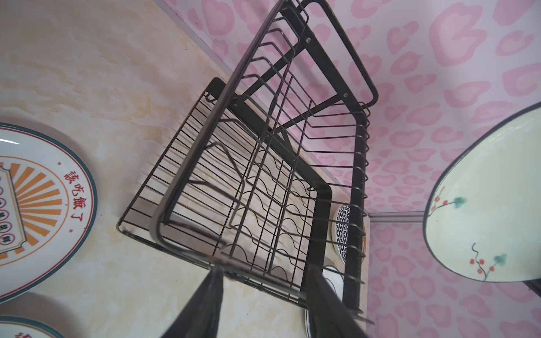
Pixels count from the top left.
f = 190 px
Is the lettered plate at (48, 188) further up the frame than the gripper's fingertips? Yes.
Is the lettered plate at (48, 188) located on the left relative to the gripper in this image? yes
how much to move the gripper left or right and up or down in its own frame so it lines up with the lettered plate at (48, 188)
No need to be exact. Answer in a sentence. In the gripper's own frame, pointing the fingers straight at the lettered plate at (48, 188) calls for a shift of 0.27 m left and 0.04 m down.
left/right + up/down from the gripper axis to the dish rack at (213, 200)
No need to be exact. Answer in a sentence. In the end effector's frame, pointing the fingers straight at the dish rack at (213, 200) calls for a shift of 0.10 m left and 0.13 m down.
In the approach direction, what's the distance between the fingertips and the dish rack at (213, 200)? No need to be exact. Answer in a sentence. The along-axis distance from the fingertips to the dish rack at (213, 200) works out to 0.24 m.
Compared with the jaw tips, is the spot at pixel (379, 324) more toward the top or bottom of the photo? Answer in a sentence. The spot at pixel (379, 324) is nearer the bottom of the photo than the jaw tips.
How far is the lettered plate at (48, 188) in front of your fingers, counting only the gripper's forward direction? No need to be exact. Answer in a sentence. The axial distance from the jaws to the lettered plate at (48, 188) is 0.13 m.
